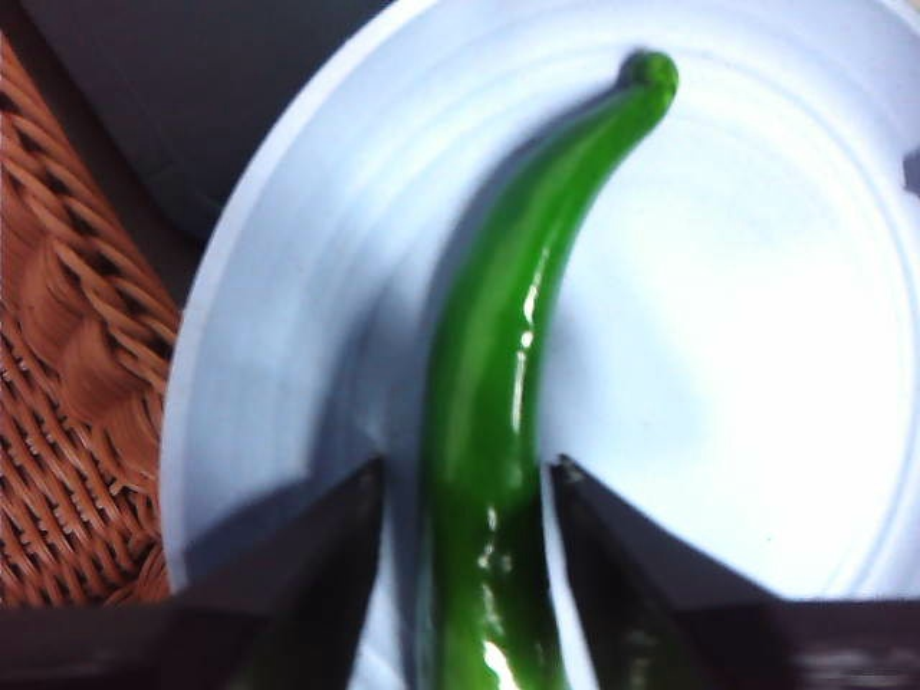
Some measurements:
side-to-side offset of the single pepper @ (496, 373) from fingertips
right: 0.2 inches
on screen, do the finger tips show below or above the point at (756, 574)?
above
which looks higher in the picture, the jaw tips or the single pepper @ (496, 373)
the single pepper @ (496, 373)
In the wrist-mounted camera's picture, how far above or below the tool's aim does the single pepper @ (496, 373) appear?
up: 0.9 inches
